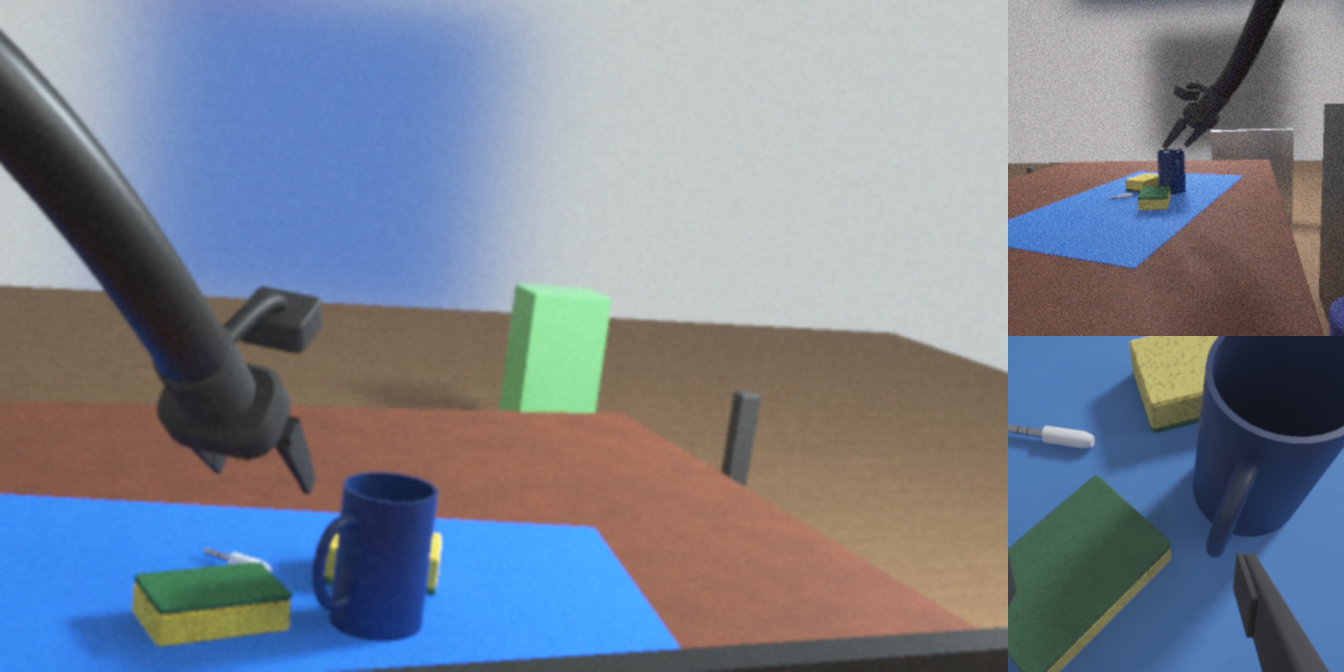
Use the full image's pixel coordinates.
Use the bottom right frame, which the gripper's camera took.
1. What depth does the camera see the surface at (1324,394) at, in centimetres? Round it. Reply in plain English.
Looks like 21 centimeters.
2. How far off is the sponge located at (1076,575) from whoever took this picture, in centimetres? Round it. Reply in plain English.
The depth is 22 centimeters.
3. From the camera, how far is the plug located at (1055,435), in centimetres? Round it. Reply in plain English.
28 centimeters or so.
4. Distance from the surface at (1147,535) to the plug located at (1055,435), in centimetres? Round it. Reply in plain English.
That's roughly 11 centimeters.
